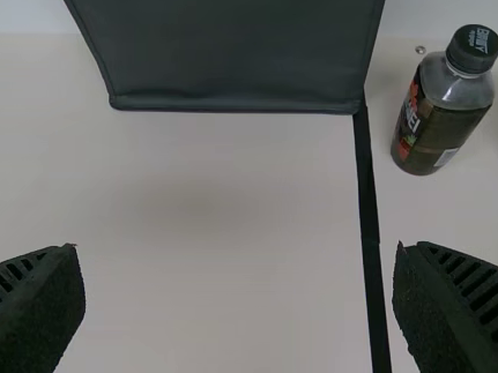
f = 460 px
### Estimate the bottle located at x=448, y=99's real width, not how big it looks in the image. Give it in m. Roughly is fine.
The span of the bottle located at x=448, y=99 from edge to edge is 0.07 m.

